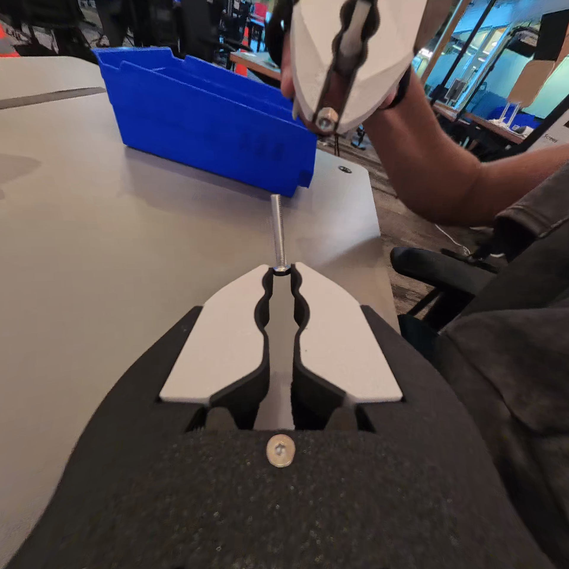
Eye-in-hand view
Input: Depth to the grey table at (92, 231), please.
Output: 23.4 cm
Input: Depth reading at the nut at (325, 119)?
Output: 12.0 cm
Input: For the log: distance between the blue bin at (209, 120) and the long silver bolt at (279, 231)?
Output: 28.1 cm
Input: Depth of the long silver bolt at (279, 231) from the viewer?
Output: 12.9 cm
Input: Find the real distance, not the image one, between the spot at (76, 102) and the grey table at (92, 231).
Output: 35.3 cm
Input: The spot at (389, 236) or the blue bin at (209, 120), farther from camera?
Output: The spot at (389, 236)
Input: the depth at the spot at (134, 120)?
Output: 32.6 cm
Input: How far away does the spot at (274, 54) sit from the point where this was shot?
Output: 15.5 cm
